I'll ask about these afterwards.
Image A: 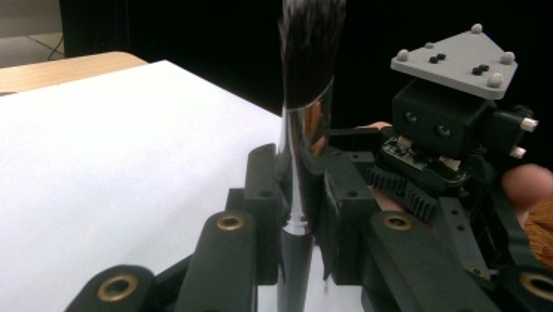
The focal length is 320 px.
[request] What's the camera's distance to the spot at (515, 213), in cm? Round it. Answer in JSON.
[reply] {"result_cm": 16}
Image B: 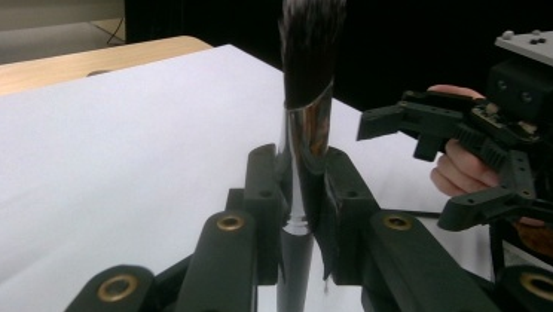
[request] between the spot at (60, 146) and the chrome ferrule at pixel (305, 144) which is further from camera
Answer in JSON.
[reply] {"result": "spot at (60, 146)"}
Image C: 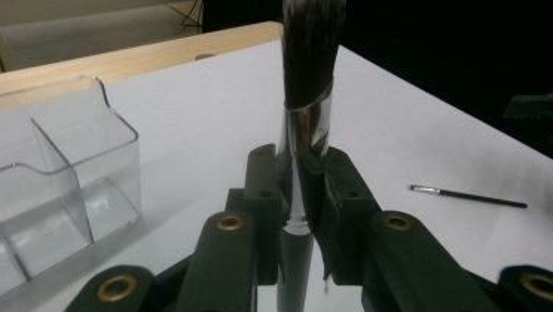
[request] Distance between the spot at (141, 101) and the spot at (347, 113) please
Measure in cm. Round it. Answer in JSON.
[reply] {"result_cm": 27}
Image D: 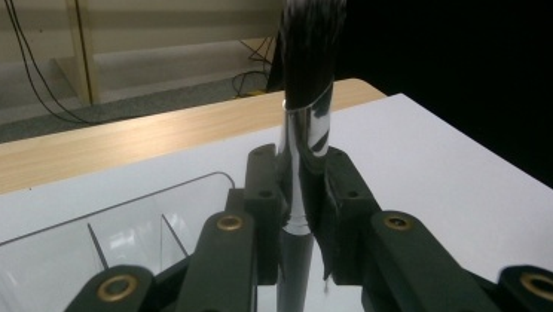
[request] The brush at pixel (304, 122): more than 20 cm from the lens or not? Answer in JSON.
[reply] {"result": false}
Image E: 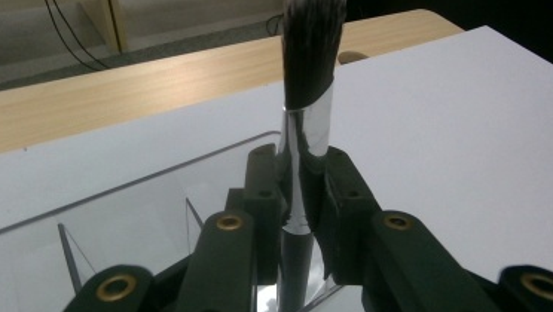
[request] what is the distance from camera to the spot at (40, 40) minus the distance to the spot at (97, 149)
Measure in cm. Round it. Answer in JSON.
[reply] {"result_cm": 110}
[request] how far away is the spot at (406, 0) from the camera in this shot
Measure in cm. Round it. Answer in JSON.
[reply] {"result_cm": 118}
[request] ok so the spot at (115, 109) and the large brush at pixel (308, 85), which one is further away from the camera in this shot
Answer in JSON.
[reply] {"result": "spot at (115, 109)"}
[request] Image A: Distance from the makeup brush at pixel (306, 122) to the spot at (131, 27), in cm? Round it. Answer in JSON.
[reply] {"result_cm": 145}
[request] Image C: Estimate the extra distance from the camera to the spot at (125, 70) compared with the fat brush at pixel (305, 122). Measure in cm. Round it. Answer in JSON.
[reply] {"result_cm": 36}
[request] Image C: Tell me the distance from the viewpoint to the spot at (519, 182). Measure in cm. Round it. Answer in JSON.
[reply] {"result_cm": 43}
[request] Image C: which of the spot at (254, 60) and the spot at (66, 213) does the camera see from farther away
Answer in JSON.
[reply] {"result": "spot at (254, 60)"}
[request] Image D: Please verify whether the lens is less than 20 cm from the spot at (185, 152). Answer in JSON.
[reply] {"result": false}
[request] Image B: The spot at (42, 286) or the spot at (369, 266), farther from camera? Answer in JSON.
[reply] {"result": "spot at (42, 286)"}
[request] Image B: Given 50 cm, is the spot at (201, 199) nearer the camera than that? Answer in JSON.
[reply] {"result": true}
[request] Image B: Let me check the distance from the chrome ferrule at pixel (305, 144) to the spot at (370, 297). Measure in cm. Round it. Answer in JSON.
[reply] {"result_cm": 4}
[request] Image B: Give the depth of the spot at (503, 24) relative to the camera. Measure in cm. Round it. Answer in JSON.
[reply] {"result_cm": 77}
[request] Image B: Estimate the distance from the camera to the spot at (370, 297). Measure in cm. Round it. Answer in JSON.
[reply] {"result_cm": 7}
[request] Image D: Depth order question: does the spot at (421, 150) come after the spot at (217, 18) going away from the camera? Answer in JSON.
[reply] {"result": false}
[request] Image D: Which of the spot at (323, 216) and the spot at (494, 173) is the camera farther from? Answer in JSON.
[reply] {"result": "spot at (494, 173)"}
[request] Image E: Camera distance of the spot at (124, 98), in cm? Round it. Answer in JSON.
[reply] {"result_cm": 29}
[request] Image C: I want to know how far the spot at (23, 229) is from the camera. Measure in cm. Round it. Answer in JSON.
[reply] {"result_cm": 18}
